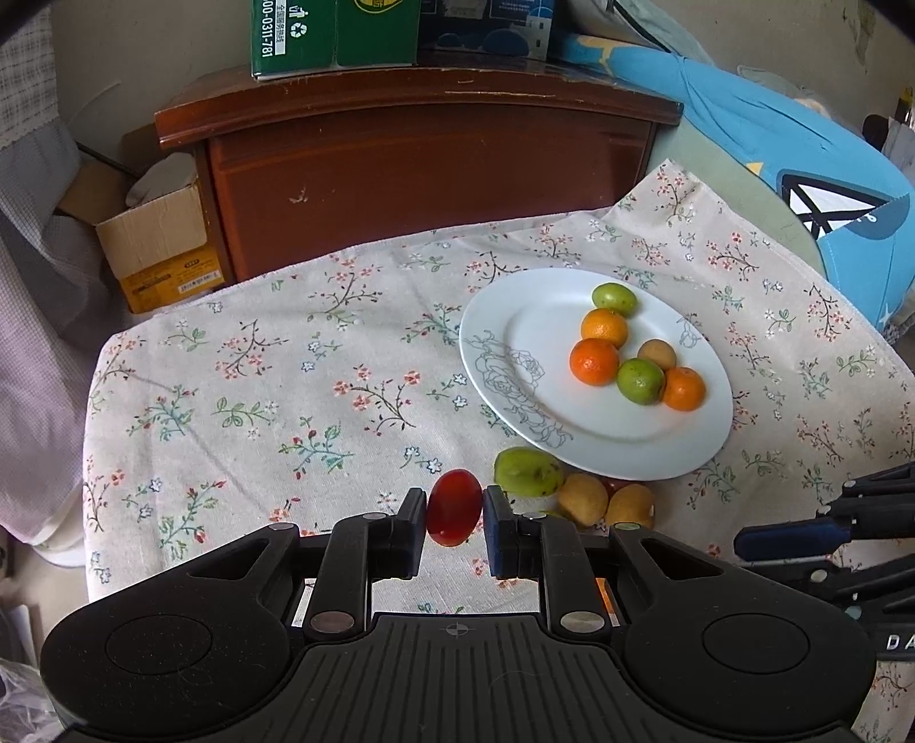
how big is the green fruit @ (529, 473) lengthwise
Tell me briefly.
End to end, the green fruit @ (529, 473) spans about 3.6 centimeters.
What distance is there between the white plate @ (519, 328) and the cardboard box @ (379, 37)? Use a full sentence.
Between the white plate @ (519, 328) and the cardboard box @ (379, 37), the distance is 23.8 centimeters.
Which is closer to the camera if you compare the red cherry tomato @ (456, 499) and the green fruit @ (529, 473)? Use a full sentence.
For the red cherry tomato @ (456, 499) versus the green fruit @ (529, 473), closer to the camera is the red cherry tomato.
How wide do my fingers need to spread to hold the green fruit @ (529, 473)? Tell me briefly.
In reality, the green fruit @ (529, 473) is 2.5 centimeters wide.
